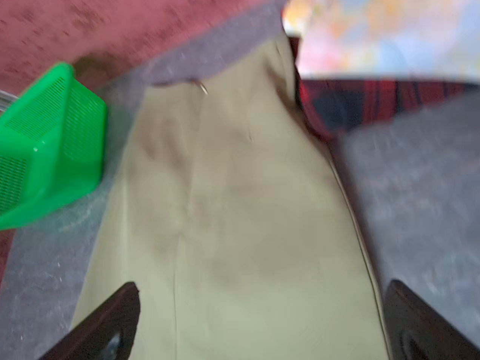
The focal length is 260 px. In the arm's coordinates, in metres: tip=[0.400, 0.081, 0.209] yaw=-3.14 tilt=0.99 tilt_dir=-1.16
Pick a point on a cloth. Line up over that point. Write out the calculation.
Cloth: pixel (228, 231)
Where the gripper would land: (356, 280)
Error right in the picture ≈ -0.149 m
Error up in the picture ≈ 0.051 m
Picture right, in the arm's axes = (cos(yaw), sin(yaw)) = (cos(-3.14), sin(-3.14)) = (-1.000, -0.002)
Picture up, in the arm's axes = (-sin(yaw), cos(yaw)) = (0.002, -1.000)
Move = error right * picture right + error up * picture up = -0.149 * (-1.000, -0.002) + 0.051 * (0.002, -1.000) = (0.149, -0.051) m
Target = tip + move = (0.400, 0.081) + (0.149, -0.051) = (0.549, 0.030) m
Length of the move = sqrt(0.149^2 + (-0.051)^2) = 0.157 m
Lined up to begin with (within 0.02 m)? 0.157 >= 0.02, so no
